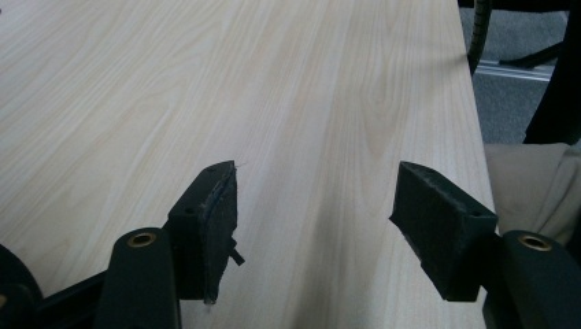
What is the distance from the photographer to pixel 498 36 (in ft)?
4.12

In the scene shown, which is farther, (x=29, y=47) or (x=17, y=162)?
(x=29, y=47)

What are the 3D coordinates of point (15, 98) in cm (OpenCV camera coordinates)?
(-22.8, -5.5, 24.5)

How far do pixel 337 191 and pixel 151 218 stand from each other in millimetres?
114

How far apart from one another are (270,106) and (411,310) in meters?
0.16

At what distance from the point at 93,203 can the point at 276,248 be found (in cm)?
11.9

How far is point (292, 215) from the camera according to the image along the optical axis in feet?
0.58

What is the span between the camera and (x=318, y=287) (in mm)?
152

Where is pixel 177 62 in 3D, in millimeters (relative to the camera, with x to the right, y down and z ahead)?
(-101, -92, 265)

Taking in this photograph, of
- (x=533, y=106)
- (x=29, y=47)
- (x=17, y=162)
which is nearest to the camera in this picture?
(x=17, y=162)

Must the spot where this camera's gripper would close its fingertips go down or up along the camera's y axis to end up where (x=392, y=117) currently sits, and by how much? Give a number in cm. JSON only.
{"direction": "up", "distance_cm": 4.3}

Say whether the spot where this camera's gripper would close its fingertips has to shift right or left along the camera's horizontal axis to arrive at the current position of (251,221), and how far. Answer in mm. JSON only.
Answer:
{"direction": "left", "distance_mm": 32}

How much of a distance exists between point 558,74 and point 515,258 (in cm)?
42.9

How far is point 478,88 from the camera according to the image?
1.08 m

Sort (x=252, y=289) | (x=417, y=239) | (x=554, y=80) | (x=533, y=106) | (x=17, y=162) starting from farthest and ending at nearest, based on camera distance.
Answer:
(x=533, y=106), (x=554, y=80), (x=17, y=162), (x=252, y=289), (x=417, y=239)

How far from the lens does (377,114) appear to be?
221 mm

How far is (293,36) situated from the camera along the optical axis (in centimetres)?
28.4

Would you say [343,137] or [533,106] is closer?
[343,137]

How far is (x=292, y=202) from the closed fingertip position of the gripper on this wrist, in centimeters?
7.0

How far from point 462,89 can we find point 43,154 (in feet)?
1.04

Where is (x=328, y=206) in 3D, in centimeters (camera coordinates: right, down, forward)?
(2.2, 2.5, 17.9)

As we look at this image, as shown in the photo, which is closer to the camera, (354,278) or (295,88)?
(354,278)

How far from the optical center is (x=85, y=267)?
0.16 meters

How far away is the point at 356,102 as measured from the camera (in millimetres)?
230

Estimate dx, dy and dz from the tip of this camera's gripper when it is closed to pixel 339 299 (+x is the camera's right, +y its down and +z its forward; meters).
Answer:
(0.015, 0.060, 0.035)

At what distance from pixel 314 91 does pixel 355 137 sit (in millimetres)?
56

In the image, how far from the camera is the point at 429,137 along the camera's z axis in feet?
0.68
